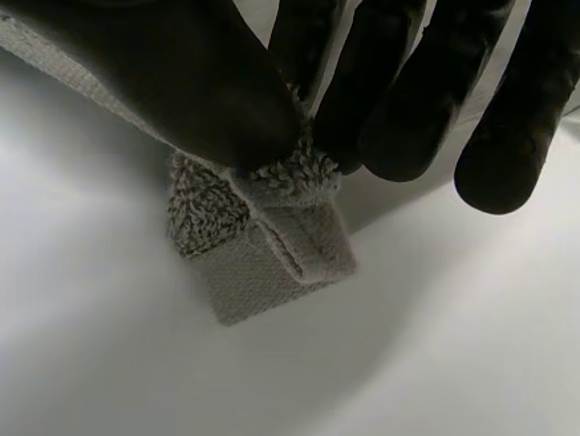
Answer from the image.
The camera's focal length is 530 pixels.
Distance of point (136, 170) from the lens (millimeters)? Roughly is fine. Digits only. 162
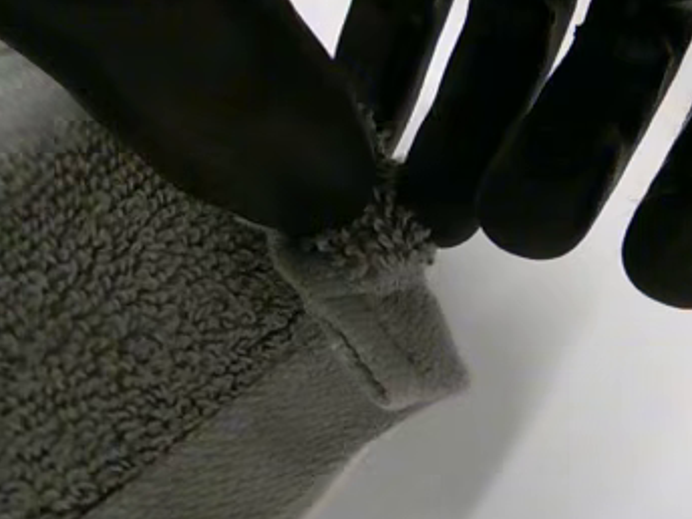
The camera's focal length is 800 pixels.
Distance of point (682, 383) from the lens (millimeters)? Roughly is fine. Digits only. 230
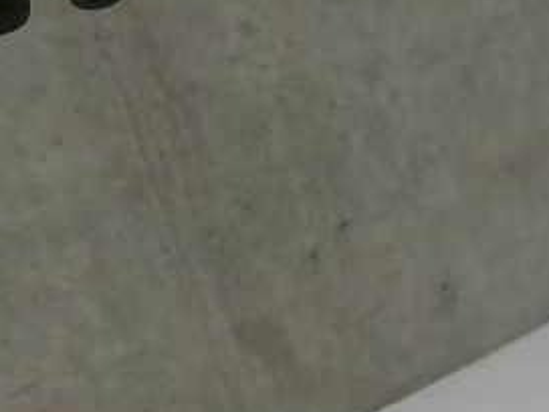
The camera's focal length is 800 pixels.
Distance of point (134, 3) from the lens (millimeters)? Roughly is fine. Digits only. 648
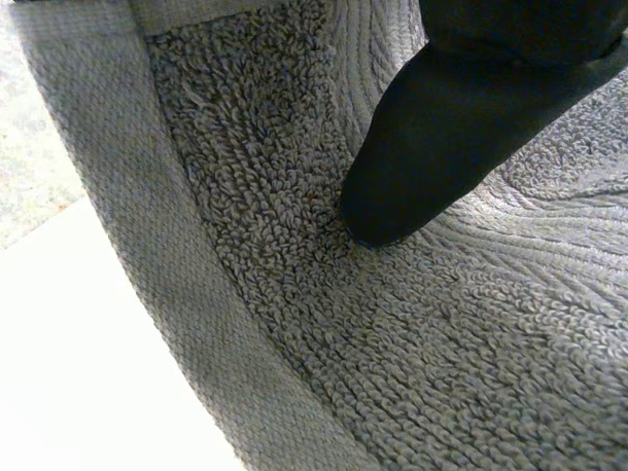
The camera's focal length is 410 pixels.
Distance of point (31, 106) from the lens (millimeters)? Roughly is fine. Digits only. 454
